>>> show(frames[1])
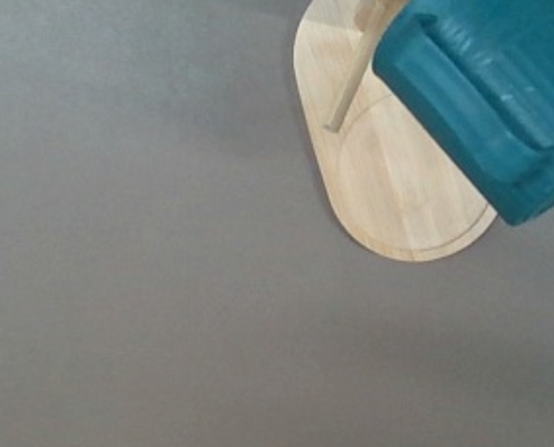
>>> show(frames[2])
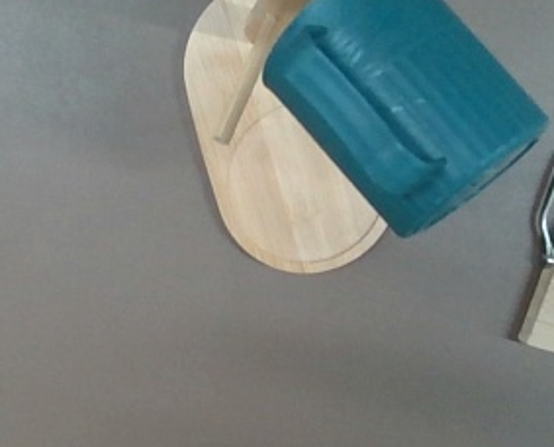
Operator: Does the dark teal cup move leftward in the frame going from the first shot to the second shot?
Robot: yes
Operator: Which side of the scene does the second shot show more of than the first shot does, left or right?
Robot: right
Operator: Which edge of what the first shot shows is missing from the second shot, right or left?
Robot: left
